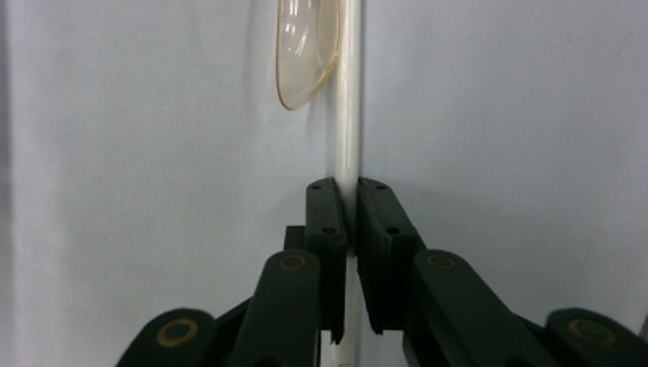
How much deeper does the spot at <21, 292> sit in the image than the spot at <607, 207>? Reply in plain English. The spot at <21, 292> is more remote from the camera than the spot at <607, 207> by 0.9 inches.
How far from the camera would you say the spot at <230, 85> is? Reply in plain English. The spot at <230, 85> lies at roughly 4.1 inches from the camera.
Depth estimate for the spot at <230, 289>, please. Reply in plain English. Judging by eye, the spot at <230, 289> is 4.6 inches from the camera.
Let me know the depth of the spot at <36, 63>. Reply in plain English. From the viewpoint of this photo, the spot at <36, 63> is 4.2 inches away.
